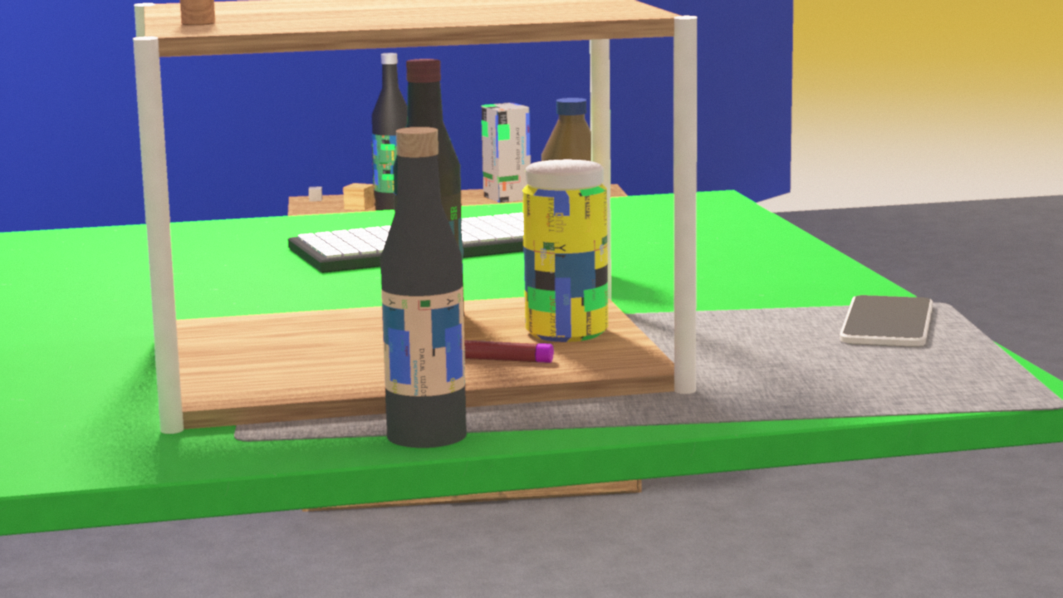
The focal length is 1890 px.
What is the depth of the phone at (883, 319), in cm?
166.2
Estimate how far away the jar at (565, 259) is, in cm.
160.8
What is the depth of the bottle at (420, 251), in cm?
139.2
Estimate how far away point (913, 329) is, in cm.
166.2
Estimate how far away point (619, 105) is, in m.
5.884
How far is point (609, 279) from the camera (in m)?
1.783
